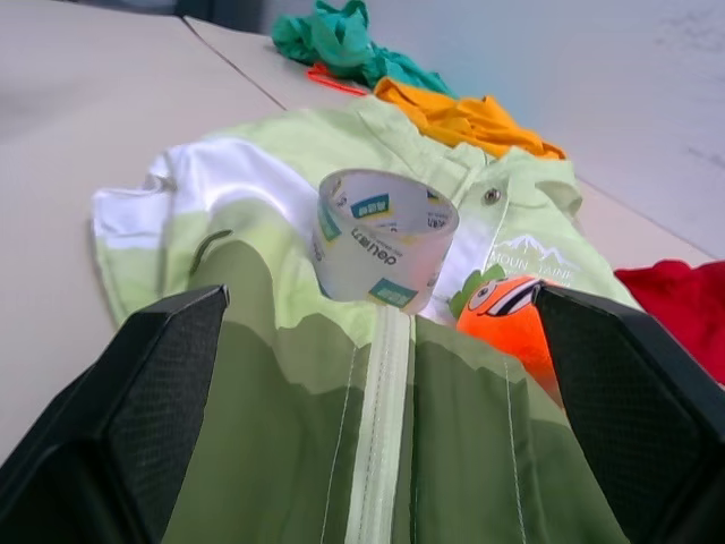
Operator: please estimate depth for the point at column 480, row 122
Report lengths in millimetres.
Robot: Close to 551 millimetres.
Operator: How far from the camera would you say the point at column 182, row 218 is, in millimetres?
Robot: Looks like 235 millimetres.
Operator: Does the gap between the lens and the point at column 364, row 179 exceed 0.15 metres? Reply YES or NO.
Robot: YES.
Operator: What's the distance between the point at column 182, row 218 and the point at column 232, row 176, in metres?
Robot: It's about 0.048 metres.
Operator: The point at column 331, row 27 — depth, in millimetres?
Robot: It's roughly 632 millimetres from the lens.
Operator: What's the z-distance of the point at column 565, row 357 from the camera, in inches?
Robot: Maybe 3.5 inches.
